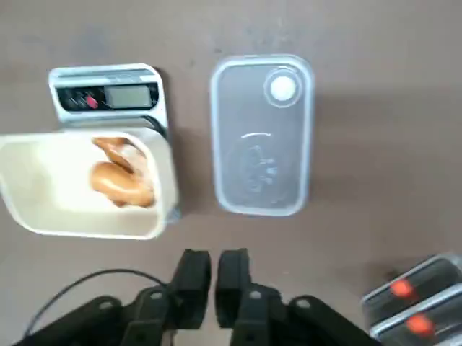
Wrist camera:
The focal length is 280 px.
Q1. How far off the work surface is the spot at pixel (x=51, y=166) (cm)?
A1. Approximately 4.2 cm.

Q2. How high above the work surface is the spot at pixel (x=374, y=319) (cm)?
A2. Approximately 4.0 cm.

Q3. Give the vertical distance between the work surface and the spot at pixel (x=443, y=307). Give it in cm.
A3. Approximately 6.3 cm.

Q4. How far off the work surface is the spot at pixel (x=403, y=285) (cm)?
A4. Approximately 2.8 cm.

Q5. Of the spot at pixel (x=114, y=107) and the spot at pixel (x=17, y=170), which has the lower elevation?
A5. The spot at pixel (x=114, y=107).

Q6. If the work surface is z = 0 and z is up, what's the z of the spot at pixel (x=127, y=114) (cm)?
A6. Approximately 1.8 cm.

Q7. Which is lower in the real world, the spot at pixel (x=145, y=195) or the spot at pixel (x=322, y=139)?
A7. The spot at pixel (x=322, y=139).

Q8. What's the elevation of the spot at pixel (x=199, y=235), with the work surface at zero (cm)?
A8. Approximately 0.0 cm.

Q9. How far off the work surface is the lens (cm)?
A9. Approximately 32.5 cm.

